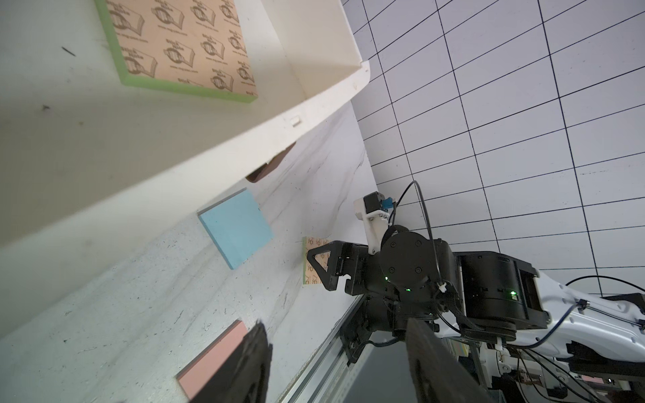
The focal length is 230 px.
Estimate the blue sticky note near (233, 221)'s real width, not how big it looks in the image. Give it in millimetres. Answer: about 77 millimetres
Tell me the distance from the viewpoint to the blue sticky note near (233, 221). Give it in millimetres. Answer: about 309 millimetres
